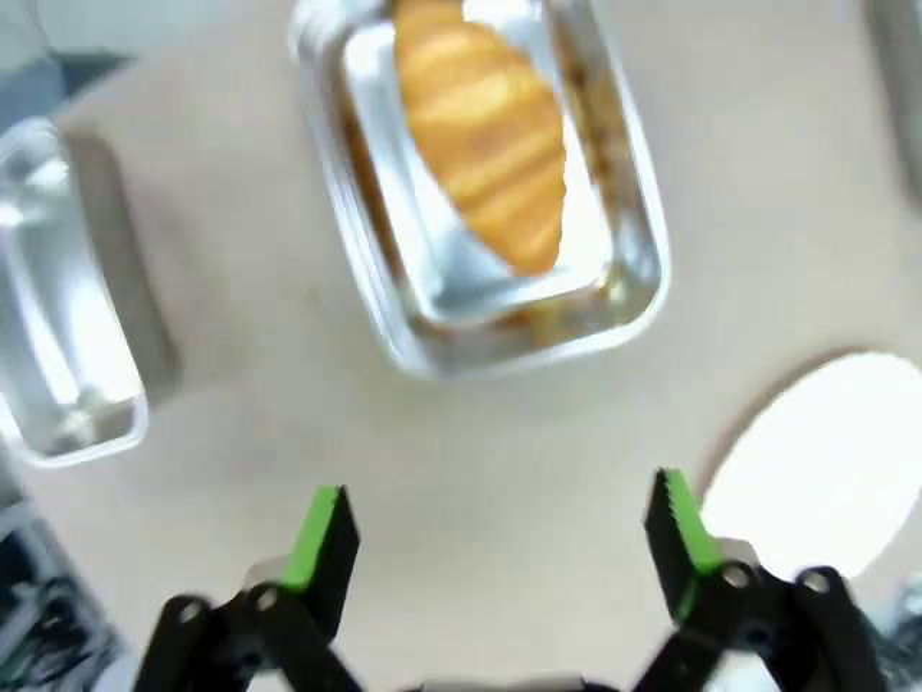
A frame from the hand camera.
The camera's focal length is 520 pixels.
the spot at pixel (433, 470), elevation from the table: 0cm
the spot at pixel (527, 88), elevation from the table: 4cm
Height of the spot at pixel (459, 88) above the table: 5cm
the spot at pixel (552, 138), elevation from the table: 4cm
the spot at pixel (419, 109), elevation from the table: 4cm
